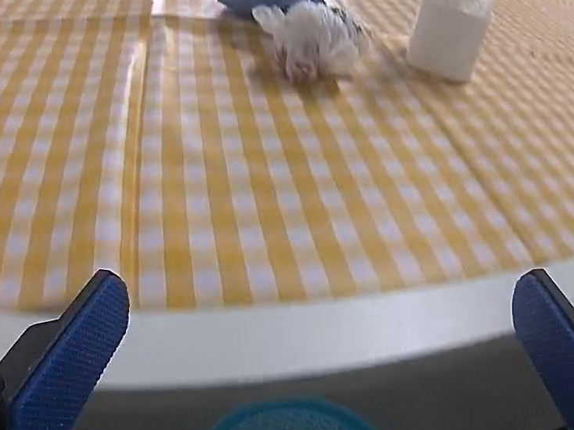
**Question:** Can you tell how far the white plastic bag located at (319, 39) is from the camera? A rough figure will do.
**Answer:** 30 centimetres.

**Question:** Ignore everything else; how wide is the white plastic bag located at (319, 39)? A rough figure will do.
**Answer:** 6 centimetres.

